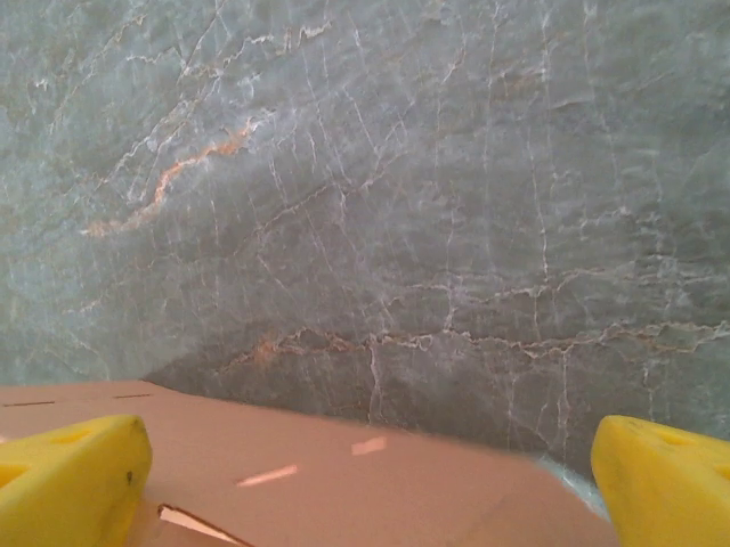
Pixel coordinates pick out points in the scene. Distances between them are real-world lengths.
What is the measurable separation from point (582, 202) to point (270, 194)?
12.9 cm

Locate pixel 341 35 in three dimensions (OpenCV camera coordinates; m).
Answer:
(-0.011, -0.092, 0.175)

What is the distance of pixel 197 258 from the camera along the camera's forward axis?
0.234 m

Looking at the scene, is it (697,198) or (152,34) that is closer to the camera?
(697,198)

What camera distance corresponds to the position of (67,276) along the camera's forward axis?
318 mm

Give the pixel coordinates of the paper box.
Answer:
[342, 479]

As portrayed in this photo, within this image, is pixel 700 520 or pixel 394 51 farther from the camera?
pixel 394 51

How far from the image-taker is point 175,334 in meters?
0.249

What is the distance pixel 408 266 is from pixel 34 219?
33.1cm

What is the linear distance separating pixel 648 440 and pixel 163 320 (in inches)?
9.59

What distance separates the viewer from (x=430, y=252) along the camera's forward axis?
160 mm

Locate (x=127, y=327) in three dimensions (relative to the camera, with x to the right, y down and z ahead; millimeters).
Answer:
(-152, 36, 278)

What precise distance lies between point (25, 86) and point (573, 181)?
399 mm

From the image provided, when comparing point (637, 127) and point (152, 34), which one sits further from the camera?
point (152, 34)

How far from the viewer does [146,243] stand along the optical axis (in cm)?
25.9

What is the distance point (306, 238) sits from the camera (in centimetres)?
19.1

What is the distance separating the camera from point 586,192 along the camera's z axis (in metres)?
0.130

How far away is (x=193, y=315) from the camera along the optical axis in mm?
239
